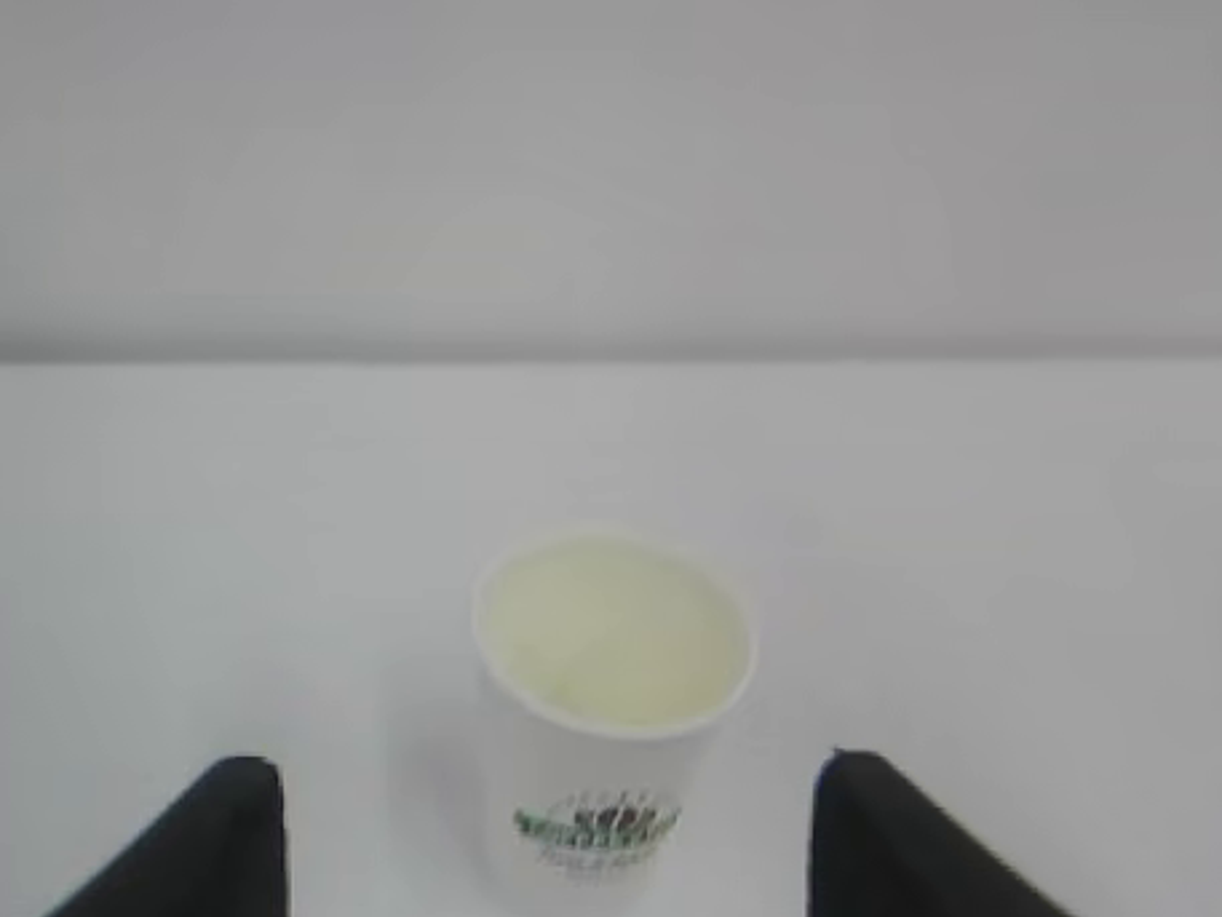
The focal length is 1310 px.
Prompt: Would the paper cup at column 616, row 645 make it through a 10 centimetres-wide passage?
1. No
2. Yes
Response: 2.

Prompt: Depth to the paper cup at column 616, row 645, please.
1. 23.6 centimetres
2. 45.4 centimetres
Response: 2.

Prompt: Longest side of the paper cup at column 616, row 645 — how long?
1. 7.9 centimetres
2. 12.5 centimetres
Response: 2.

